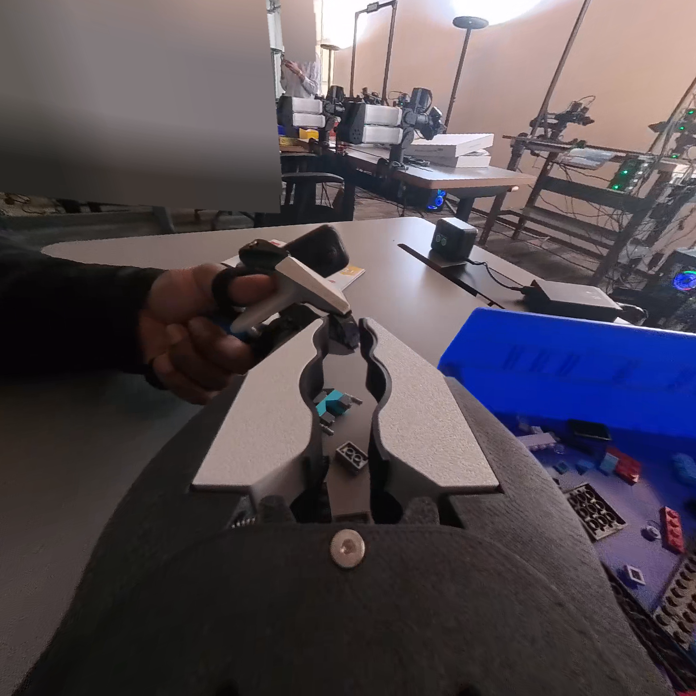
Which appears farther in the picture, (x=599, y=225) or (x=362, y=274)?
(x=599, y=225)

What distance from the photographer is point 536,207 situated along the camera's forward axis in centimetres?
307.2

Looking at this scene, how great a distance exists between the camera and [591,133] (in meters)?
2.69

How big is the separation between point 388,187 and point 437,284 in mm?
1038

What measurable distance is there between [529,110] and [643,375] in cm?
420.5

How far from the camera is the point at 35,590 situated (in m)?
0.16

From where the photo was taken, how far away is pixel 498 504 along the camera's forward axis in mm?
62

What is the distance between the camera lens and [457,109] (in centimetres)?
372.6

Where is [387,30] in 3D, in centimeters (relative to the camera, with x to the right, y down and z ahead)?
(51.2, -409.6, 376.4)

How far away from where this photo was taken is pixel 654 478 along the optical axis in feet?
0.79

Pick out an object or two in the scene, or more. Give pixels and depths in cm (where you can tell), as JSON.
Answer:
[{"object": "black box", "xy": [454, 239], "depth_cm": 53.8}, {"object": "blue bin", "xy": [564, 361], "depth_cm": 24.5}, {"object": "grey table", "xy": [75, 452], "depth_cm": 21.8}, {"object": "dark grey two-by-two brick", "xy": [352, 457], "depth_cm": 22.9}, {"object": "booklet", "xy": [350, 273]}]

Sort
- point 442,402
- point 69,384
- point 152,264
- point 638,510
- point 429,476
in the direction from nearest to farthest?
point 429,476
point 442,402
point 638,510
point 69,384
point 152,264

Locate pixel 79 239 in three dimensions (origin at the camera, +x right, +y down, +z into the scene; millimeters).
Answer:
(-1650, -670, 1797)

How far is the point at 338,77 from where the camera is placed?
4984mm

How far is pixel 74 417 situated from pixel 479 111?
4.74 metres

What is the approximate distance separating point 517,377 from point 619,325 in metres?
0.08

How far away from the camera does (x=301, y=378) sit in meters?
0.09

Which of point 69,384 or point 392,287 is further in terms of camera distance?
point 392,287
